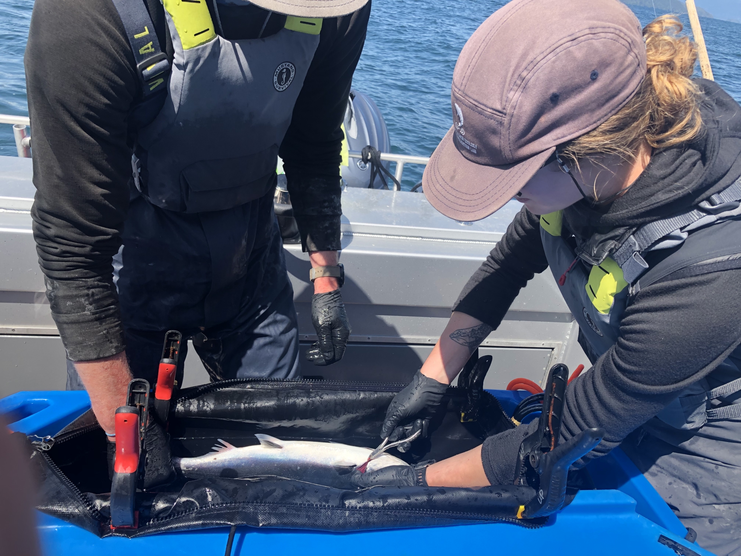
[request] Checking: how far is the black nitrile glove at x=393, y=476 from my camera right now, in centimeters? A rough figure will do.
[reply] 144 cm
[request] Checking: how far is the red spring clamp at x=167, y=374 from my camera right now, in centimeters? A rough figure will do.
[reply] 135 cm
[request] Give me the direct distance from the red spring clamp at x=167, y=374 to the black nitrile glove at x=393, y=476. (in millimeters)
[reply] 479 mm
